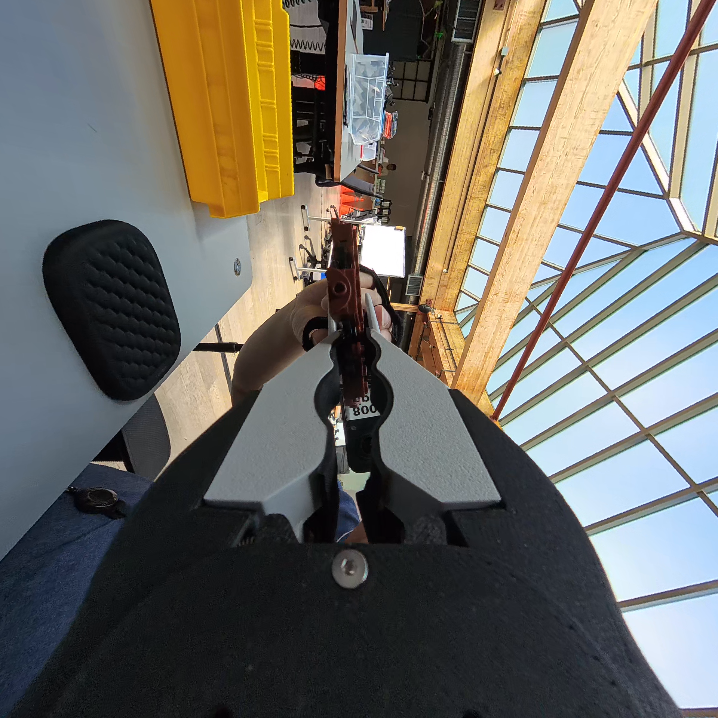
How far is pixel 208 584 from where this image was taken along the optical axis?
0.159ft

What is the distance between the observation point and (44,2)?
0.743ft

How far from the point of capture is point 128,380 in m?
0.324

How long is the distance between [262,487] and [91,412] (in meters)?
0.345

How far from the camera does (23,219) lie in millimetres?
228

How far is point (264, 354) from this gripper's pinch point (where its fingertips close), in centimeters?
28.7

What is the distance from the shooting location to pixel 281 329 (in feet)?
1.261

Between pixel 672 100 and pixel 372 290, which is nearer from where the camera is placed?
pixel 372 290

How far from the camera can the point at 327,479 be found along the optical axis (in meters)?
0.073

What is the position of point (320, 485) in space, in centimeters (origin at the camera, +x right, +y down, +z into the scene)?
(-0.9, 3.0, 7.2)

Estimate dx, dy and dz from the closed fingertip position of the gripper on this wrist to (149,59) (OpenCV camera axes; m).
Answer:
(-0.230, -0.315, 0.179)

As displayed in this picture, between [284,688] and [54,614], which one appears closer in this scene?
[284,688]

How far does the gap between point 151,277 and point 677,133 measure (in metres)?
7.411

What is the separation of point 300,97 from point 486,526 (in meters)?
2.104

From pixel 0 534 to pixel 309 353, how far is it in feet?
1.046

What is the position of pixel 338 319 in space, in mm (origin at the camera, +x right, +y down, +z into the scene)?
(-8, -15, 113)

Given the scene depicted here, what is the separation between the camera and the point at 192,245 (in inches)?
17.69

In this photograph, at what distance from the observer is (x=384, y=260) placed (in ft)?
13.122

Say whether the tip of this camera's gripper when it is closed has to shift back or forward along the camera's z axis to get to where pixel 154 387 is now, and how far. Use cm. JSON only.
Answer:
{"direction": "forward", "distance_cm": 23.7}

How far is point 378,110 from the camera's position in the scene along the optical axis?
161.7 centimetres

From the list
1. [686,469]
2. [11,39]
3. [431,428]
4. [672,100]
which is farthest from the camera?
[672,100]

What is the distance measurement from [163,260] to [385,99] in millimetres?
1766

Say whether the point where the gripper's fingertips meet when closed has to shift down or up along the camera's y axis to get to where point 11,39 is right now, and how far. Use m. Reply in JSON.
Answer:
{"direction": "up", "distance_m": 0.207}

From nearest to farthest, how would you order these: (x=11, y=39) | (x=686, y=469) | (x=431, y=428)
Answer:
(x=431, y=428) → (x=11, y=39) → (x=686, y=469)

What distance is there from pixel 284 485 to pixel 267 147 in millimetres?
651

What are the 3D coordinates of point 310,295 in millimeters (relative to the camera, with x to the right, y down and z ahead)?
(-51, -67, 319)

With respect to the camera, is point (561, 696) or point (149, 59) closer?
point (561, 696)
